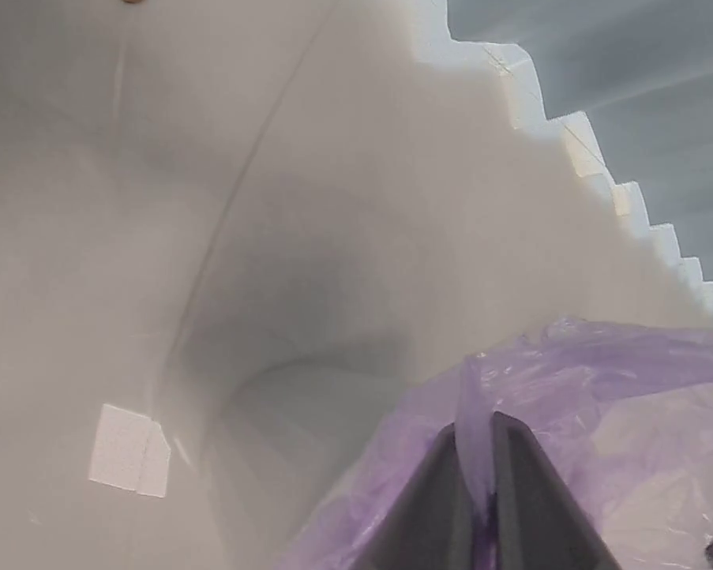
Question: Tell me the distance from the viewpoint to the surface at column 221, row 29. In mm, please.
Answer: 350

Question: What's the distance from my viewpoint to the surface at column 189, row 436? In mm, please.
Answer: 344

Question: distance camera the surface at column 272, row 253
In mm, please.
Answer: 383

